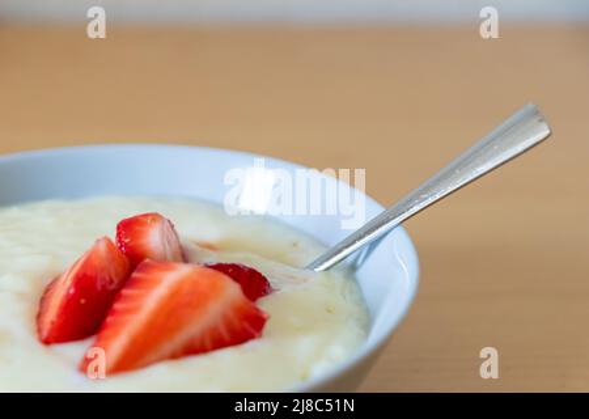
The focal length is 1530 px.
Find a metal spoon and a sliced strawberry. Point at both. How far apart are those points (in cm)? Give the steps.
Metal spoon: pixel (448, 180), depth ~ 41.2 cm
Sliced strawberry: pixel (174, 316), depth ~ 36.2 cm
Gap in the image plane ~ 7.7 cm
Depth gap = 41.2 - 36.2 = 5.0 cm
Straight-line distance = sqrt(gap in the image plane**2 + depth gap**2) = sqrt(7.7**2 + 5.0**2) = 9.2 cm
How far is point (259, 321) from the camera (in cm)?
37.4
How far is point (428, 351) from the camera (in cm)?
42.7
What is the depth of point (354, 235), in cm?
41.7
